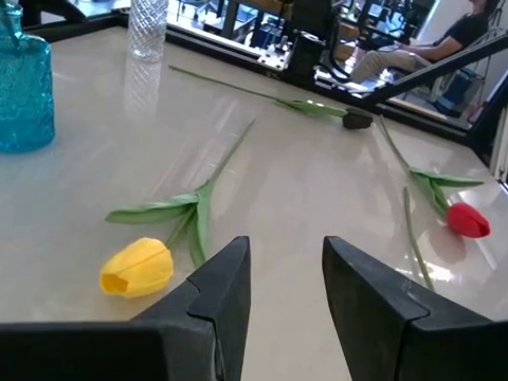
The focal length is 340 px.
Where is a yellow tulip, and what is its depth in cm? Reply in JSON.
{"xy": [138, 271], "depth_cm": 18.7}
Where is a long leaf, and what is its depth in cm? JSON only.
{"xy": [161, 211], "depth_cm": 25.0}
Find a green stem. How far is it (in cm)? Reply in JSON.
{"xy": [405, 191], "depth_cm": 43.0}
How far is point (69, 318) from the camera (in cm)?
19.1
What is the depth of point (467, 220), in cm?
35.8
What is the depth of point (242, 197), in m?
0.325
